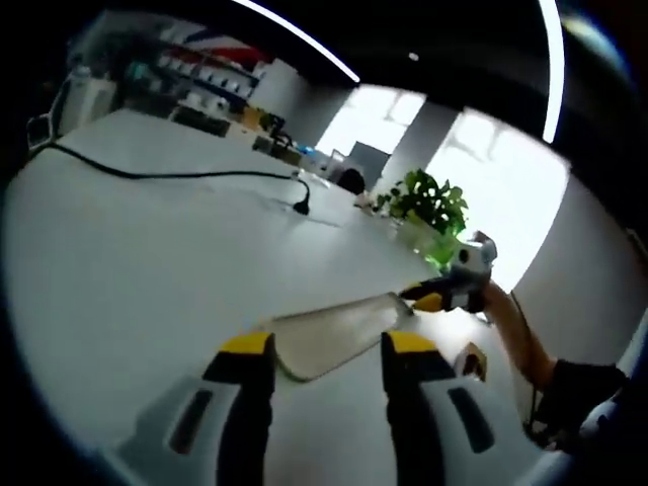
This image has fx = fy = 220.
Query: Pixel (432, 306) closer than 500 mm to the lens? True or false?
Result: true
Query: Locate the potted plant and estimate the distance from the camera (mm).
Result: (430, 201), 871 mm
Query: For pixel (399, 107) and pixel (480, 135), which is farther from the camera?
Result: pixel (399, 107)
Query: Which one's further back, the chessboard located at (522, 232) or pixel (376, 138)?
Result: The camera can't see the chessboard from here.
